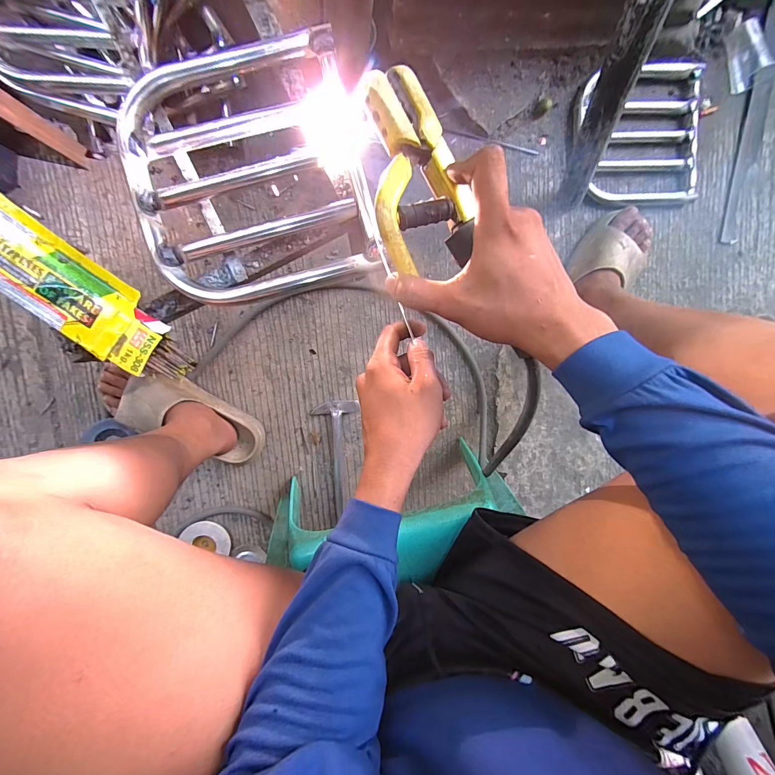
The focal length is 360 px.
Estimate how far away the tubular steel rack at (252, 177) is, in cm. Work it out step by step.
Opposite edges: (219, 50), (281, 295)
Actual span ≈ 27.5 cm
Apparent span = sqrt((281 - 219)^2 + (295 - 50)^2) = 253 px
Distance = focal length * actual span / apparent span = 360 * 27.5 / 253 = 39.1 cm
